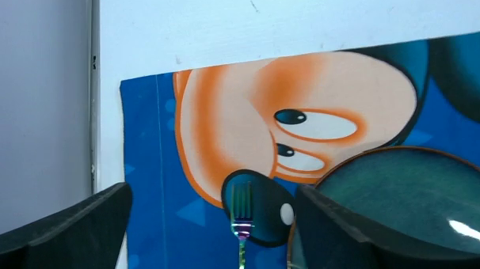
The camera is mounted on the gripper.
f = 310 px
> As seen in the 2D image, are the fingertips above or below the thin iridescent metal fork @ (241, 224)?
Above
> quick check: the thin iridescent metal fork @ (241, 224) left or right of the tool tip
Right
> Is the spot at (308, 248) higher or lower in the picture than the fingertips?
Lower
